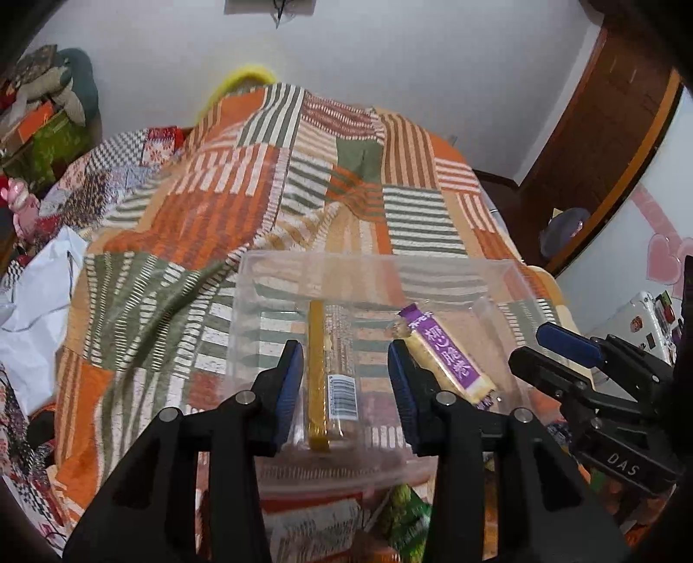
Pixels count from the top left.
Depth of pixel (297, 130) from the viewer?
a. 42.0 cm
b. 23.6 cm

a

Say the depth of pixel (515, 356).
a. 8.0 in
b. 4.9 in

b

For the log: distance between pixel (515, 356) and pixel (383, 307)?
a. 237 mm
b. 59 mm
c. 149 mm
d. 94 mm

c

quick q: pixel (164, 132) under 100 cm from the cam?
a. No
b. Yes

b

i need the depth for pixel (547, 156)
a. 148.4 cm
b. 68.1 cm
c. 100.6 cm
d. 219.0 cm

a

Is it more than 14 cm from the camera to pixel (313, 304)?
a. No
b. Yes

b

